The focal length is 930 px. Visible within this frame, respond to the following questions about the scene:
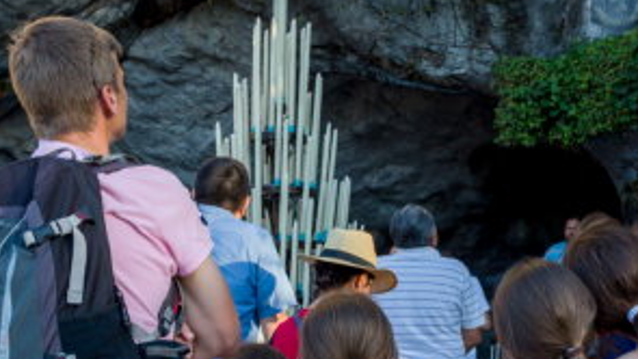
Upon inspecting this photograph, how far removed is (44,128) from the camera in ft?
6.12

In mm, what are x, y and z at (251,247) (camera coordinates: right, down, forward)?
(-228, 238, 3292)

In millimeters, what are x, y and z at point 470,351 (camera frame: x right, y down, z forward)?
(697, 794, 4234)

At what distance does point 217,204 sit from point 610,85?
611cm

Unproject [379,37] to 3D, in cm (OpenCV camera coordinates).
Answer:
(66, -153, 1015)

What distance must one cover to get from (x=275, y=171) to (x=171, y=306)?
17.9 ft

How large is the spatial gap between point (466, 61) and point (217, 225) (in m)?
7.13

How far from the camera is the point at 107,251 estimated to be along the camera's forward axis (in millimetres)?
1659

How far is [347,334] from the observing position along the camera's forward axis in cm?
200

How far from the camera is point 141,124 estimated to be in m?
11.7

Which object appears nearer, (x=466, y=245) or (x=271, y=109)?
(x=271, y=109)

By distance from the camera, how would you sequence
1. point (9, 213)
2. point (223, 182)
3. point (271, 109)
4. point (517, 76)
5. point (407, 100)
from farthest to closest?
point (407, 100) → point (517, 76) → point (271, 109) → point (223, 182) → point (9, 213)

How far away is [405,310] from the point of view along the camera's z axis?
361 centimetres

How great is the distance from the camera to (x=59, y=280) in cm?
162

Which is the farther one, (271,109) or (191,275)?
(271,109)

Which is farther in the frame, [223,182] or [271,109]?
[271,109]

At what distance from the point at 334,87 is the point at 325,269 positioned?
832 cm

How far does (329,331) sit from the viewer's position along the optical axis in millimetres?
2008

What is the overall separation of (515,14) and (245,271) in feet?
24.3

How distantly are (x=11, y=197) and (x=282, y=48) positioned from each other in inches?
233

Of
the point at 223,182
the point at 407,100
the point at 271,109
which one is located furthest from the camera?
the point at 407,100

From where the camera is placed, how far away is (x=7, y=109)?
37.2 feet

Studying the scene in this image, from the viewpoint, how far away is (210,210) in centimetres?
336
